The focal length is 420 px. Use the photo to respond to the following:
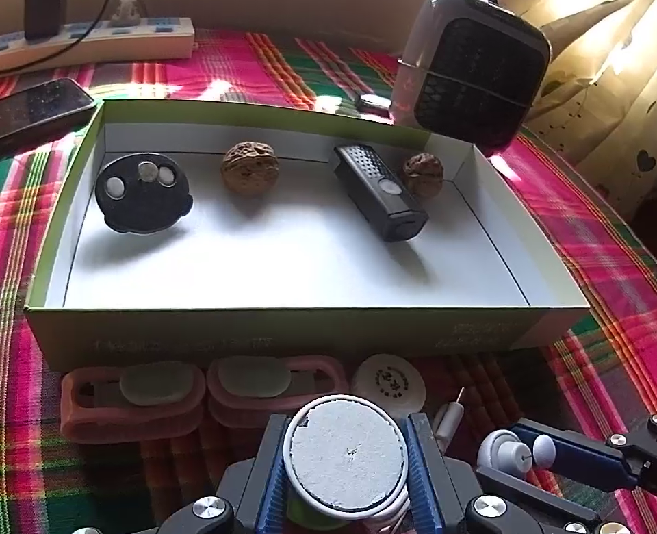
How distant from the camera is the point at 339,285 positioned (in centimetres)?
19.3

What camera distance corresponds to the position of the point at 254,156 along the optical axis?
206mm

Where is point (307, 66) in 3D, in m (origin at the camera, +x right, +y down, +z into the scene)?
(-0.023, -0.213, 0.411)

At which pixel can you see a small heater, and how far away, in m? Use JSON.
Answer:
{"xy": [473, 66], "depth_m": 0.284}

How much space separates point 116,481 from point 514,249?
23.6 centimetres

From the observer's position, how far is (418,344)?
0.163 meters

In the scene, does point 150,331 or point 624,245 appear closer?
point 150,331

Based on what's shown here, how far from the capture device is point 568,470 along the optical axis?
129 millimetres

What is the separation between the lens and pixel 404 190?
0.743ft

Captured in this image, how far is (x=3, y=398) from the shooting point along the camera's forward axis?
0.113 meters

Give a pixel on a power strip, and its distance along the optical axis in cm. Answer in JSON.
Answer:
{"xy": [130, 45], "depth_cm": 31.9}

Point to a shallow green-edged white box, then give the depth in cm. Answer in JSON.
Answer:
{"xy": [305, 325], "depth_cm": 13.5}

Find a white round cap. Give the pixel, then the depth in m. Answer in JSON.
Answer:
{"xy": [389, 384], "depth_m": 0.142}

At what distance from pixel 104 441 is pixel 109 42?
1.148 feet

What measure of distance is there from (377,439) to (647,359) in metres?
0.251

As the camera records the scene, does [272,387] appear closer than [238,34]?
Yes

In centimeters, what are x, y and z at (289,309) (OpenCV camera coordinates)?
(-1.2, 1.3, 12.8)

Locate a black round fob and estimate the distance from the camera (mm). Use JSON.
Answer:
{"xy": [142, 192], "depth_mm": 174}

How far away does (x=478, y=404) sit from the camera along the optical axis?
0.169m

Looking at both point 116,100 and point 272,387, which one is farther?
point 116,100

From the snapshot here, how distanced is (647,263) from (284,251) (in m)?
0.381

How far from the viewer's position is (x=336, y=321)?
0.138 metres
